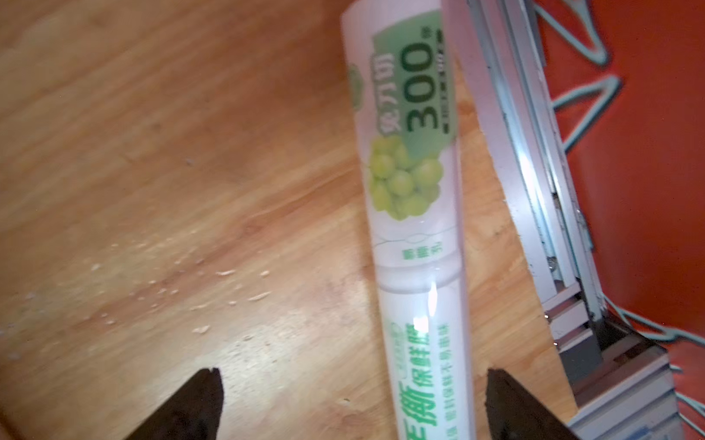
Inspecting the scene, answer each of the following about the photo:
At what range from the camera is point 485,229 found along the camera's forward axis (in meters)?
0.19

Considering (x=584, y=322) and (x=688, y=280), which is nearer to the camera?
(x=688, y=280)

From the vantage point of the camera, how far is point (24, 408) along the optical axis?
16.7 centimetres

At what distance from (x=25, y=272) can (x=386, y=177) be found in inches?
7.48

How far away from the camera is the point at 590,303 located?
24.9 cm

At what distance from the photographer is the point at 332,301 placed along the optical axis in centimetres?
18.2

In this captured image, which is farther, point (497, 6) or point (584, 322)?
point (584, 322)

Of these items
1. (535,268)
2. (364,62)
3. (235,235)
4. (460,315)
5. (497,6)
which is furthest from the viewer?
(535,268)

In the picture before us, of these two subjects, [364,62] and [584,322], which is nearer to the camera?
[364,62]

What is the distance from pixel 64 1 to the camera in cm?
13.3

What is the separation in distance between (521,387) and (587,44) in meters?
0.21

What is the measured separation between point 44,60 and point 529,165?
0.945ft

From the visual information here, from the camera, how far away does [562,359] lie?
0.819ft

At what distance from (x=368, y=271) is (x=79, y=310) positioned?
0.16 meters

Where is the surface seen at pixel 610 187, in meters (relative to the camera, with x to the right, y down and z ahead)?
(0.198, -0.023, 0.218)

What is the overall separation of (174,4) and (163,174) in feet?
0.25

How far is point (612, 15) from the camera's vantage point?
16.4 centimetres

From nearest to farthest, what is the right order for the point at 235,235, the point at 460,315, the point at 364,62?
the point at 364,62 < the point at 460,315 < the point at 235,235

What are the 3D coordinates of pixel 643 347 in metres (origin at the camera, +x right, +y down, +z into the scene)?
(0.270, 0.110, 0.261)

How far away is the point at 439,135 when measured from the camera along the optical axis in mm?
121

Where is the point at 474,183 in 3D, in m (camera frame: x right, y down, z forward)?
(0.076, -0.021, 0.180)

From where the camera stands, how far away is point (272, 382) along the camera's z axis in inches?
7.38

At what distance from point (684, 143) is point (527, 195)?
0.272 feet
